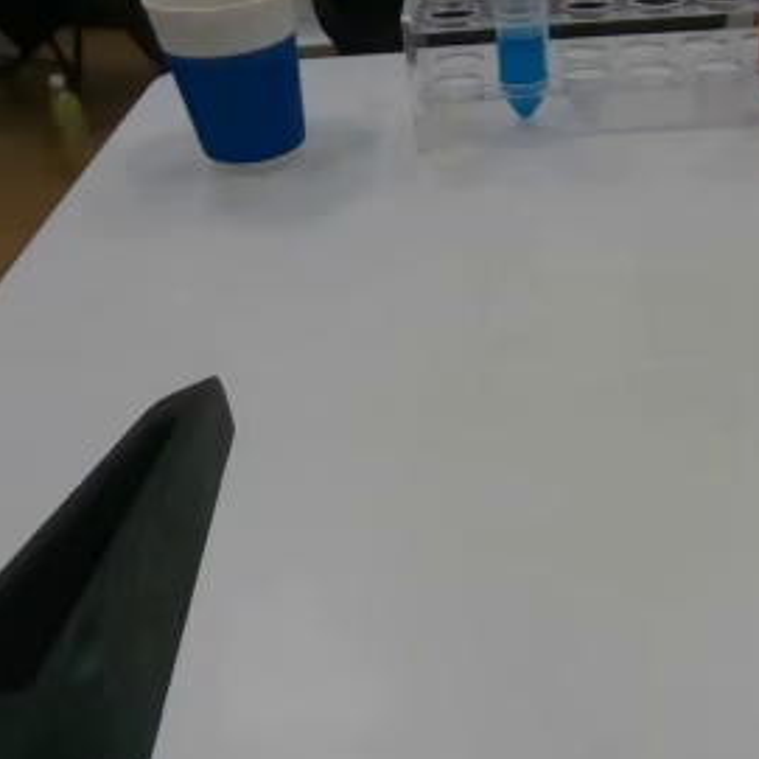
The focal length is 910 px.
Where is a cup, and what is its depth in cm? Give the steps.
Position in the image: (222, 12)
Edge pixels: (176, 86), (296, 46)
Size in the image = √((296 - 176)² + (86 - 46)²) = 126 px
Real size ≈ 6.6 cm
Depth = focal length × real size / size in the image = 910 × 6.6 / 126 = 47.7 cm
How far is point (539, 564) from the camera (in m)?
0.289
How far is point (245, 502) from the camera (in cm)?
31.6
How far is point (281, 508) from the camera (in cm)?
31.3
